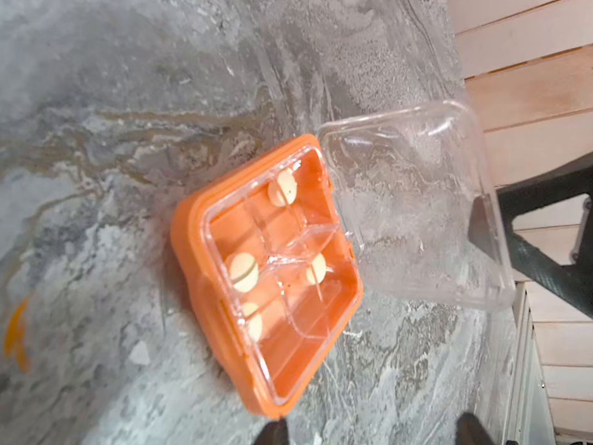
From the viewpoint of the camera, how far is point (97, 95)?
0.368 ft

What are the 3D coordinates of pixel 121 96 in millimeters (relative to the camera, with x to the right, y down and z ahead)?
(-43, -31, 117)

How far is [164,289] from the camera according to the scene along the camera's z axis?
12.4 cm

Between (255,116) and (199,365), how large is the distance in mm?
79

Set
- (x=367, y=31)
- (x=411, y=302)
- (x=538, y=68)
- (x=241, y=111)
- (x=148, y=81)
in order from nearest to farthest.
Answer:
1. (x=148, y=81)
2. (x=241, y=111)
3. (x=367, y=31)
4. (x=411, y=302)
5. (x=538, y=68)

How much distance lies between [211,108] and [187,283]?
0.169ft

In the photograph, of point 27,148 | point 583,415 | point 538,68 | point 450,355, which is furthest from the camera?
point 583,415

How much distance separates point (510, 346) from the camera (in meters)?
0.460

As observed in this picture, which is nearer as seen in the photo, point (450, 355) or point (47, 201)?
point (47, 201)

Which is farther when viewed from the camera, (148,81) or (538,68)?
(538,68)

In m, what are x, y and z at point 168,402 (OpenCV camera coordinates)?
(-0.032, 0.044, 0.124)

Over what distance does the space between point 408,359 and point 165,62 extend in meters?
0.193

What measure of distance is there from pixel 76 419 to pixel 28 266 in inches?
1.30

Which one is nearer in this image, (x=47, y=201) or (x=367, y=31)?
(x=47, y=201)

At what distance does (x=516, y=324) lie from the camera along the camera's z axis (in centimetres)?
49.5

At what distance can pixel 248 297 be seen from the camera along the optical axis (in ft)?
0.430

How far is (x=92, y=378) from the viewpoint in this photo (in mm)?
109

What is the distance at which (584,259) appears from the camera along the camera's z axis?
157 millimetres

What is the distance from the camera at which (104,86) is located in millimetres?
114

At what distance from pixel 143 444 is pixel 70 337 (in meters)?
0.033

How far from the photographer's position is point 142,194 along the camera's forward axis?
120mm

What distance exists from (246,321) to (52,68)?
0.075 m

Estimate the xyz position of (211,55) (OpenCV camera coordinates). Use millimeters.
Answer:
(-26, -51, 141)
